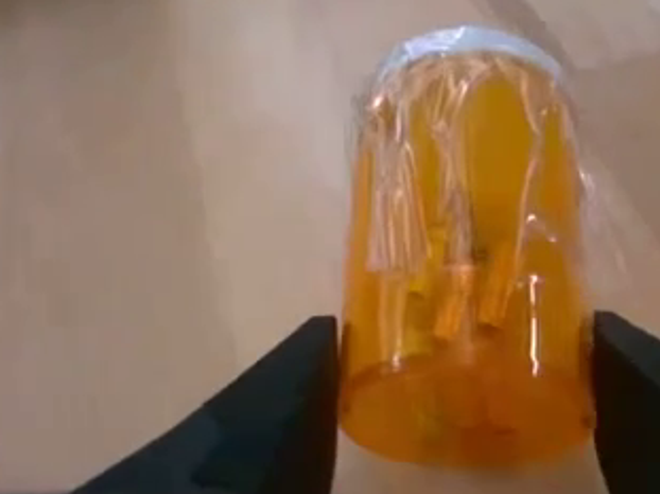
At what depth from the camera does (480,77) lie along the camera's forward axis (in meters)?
0.11

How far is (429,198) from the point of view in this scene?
0.331ft

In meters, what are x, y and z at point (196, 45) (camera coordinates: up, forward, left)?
(0.064, 0.221, 0.042)

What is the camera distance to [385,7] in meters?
0.22

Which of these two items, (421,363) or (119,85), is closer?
(421,363)

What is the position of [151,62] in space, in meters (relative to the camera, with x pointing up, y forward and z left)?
(0.057, 0.218, 0.054)

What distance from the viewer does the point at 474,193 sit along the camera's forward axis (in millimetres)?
99

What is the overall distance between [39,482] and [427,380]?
85 mm

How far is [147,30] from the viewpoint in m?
0.23

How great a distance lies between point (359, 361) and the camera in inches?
3.74

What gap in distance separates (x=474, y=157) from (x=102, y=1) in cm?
18.9

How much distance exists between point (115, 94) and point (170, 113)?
2.2cm

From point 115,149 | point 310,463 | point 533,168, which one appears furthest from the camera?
point 115,149

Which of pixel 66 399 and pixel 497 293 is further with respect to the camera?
pixel 66 399

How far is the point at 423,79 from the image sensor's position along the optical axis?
0.12 metres

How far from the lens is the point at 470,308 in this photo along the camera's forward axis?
90mm

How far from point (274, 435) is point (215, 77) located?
0.524ft
